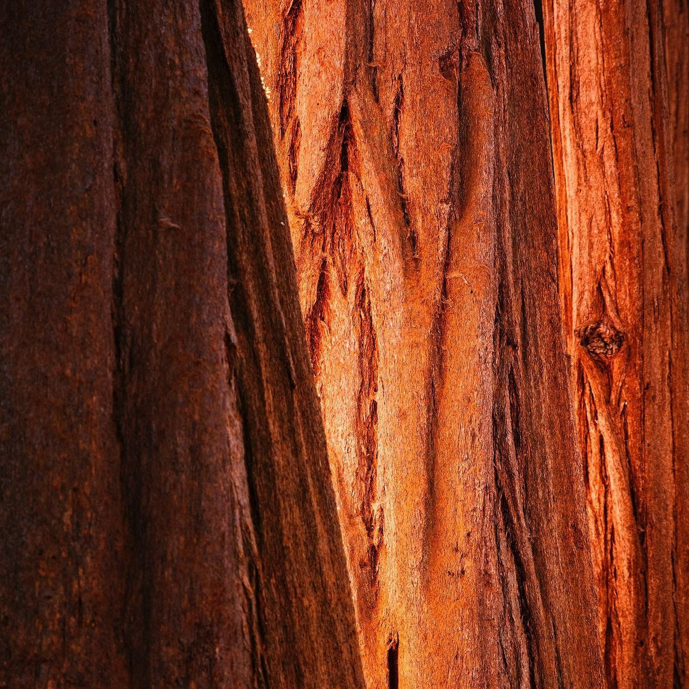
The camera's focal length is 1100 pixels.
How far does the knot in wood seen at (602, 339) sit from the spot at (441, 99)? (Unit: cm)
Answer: 80.6 cm
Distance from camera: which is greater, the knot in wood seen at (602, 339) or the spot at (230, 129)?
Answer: The knot in wood seen at (602, 339)
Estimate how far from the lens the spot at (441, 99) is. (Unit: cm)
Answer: 183.9 cm
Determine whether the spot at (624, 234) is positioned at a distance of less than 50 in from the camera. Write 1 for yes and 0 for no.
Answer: 0
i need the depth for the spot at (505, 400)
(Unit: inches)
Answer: 71.3 in
